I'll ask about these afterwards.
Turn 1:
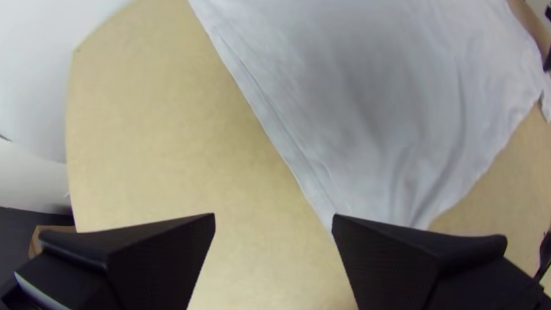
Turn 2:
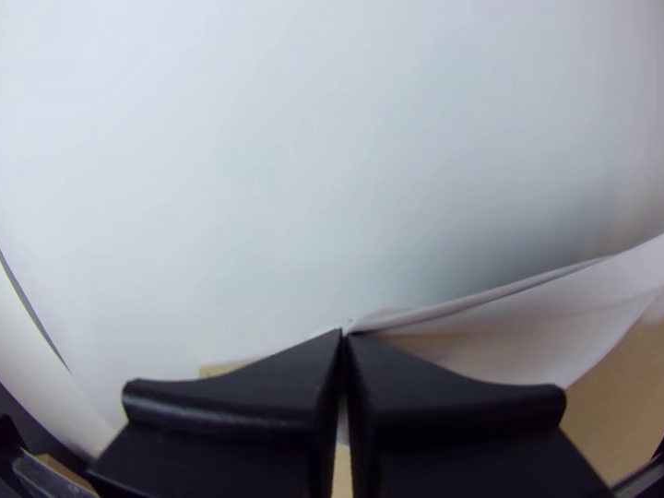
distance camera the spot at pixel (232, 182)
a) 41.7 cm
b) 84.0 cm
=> a) 41.7 cm
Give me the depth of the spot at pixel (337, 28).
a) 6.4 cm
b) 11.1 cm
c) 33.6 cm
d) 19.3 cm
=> c) 33.6 cm
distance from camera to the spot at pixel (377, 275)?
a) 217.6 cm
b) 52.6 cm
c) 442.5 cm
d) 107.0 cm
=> b) 52.6 cm
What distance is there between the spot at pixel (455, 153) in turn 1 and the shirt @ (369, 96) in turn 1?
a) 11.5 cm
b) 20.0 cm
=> a) 11.5 cm
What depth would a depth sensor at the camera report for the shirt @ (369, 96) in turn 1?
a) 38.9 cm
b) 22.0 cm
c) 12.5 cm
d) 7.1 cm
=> b) 22.0 cm
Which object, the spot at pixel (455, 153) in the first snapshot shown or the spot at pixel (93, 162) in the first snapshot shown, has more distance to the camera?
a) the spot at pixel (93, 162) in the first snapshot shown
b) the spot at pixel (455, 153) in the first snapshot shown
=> a) the spot at pixel (93, 162) in the first snapshot shown
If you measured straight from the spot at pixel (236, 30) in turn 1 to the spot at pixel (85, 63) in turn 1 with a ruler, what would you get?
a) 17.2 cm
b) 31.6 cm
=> b) 31.6 cm
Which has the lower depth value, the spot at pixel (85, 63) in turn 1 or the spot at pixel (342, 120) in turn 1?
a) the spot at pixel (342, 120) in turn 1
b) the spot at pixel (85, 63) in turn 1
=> a) the spot at pixel (342, 120) in turn 1
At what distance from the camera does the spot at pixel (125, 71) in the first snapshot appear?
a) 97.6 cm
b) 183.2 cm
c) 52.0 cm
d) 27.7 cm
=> d) 27.7 cm
